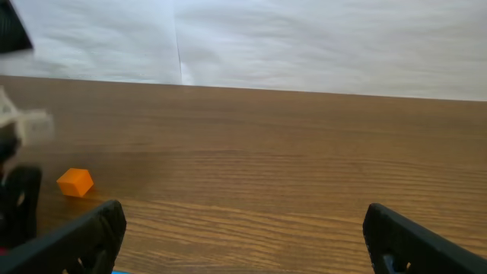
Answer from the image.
Before the grasp: does the orange cube near (74, 183) fit within a 2 cm grip aperture? -> No.
Along the viewing direction, how far away is the orange cube near (74, 183)? (Unit: cm) Digits only. -> 31.9
